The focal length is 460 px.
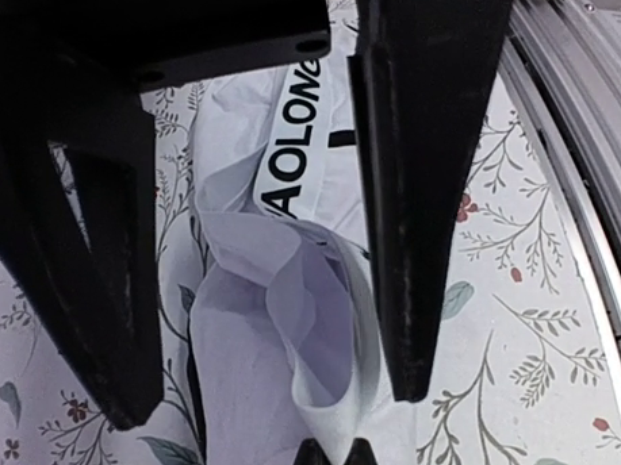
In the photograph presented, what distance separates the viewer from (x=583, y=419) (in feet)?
0.57

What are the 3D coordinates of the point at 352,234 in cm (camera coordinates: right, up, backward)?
(2.2, -0.1, -24.1)

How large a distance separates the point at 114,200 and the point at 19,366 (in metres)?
0.19

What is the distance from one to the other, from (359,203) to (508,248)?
8.4cm

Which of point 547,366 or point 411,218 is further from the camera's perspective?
point 547,366

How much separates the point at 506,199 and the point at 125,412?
0.23m

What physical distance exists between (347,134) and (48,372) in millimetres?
219

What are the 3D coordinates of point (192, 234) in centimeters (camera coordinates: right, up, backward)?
(-6.6, -0.1, -25.2)

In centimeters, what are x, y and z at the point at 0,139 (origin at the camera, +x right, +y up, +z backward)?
(-4.4, 1.3, -5.4)

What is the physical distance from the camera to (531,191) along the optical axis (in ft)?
0.80

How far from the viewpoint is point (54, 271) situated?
0.207ft

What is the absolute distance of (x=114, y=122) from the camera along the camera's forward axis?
0.09 meters

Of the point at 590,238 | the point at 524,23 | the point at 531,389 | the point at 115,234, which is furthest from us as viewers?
the point at 524,23

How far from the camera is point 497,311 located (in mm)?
209

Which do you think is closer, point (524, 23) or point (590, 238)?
point (590, 238)

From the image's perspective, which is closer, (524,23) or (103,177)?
(103,177)

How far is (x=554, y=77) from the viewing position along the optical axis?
0.972ft

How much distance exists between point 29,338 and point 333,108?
0.23 meters

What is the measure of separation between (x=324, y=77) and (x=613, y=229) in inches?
7.88

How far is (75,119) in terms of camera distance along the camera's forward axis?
0.249 ft

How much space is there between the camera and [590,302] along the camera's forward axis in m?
0.20

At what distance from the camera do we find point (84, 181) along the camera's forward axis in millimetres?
99

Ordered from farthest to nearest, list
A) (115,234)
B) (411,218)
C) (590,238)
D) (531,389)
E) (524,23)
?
(524,23) > (590,238) > (531,389) > (115,234) > (411,218)
